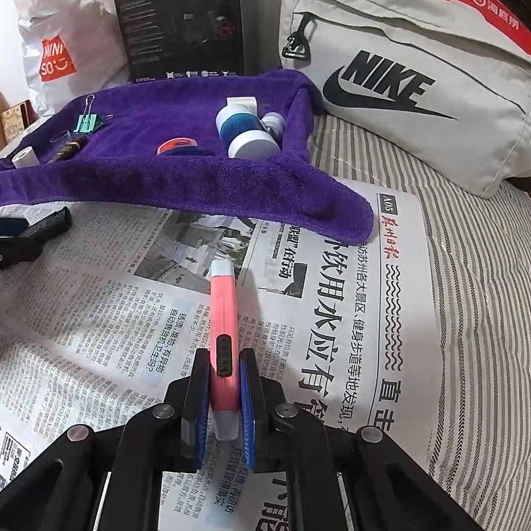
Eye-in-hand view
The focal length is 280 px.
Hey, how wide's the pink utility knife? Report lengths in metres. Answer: 0.012 m
